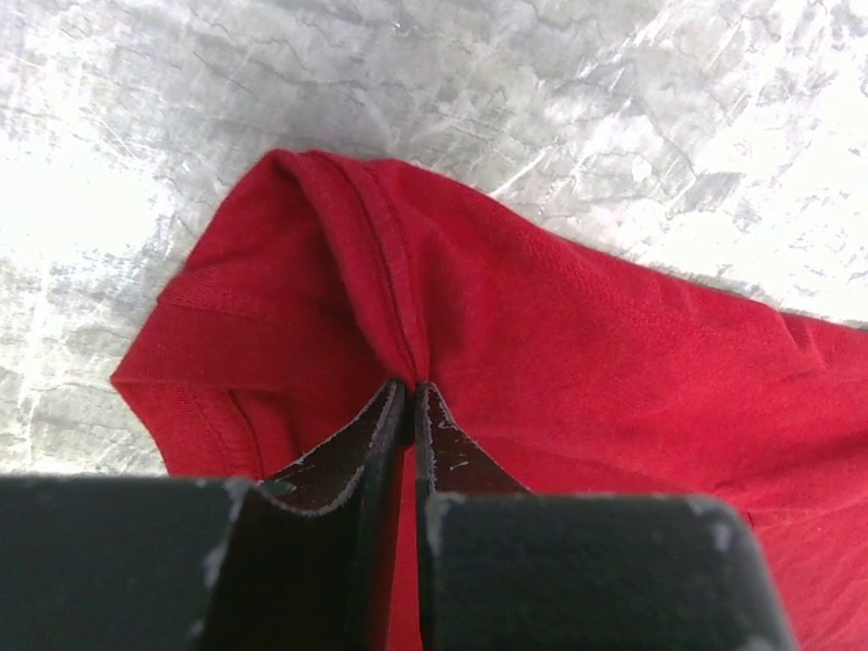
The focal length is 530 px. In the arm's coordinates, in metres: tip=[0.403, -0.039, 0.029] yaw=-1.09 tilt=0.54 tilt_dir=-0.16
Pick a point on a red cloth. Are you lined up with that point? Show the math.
Red cloth: pixel (342, 274)
Going straight down, the gripper lands at: (395, 364)
Gap right in the picture ≈ -0.015 m
Gap up in the picture ≈ 0.035 m
Picture right, in the arm's axes = (cos(yaw), sin(yaw)) = (cos(-1.09), sin(-1.09)) = (0.462, -0.887)
Picture up, in the arm's axes = (-sin(yaw), cos(yaw)) = (0.887, 0.462)
Move = gap right × picture right + gap up × picture up = -0.015 × (0.462, -0.887) + 0.035 × (0.887, 0.462) = (0.024, 0.029) m
Target = tip + move = (0.403, -0.039) + (0.024, 0.029) = (0.427, -0.010) m
Length of the move = √(0.024² + 0.029²) = 0.038 m
Lined up (within 0.02 m)? 0.038 ≥ 0.02, so no
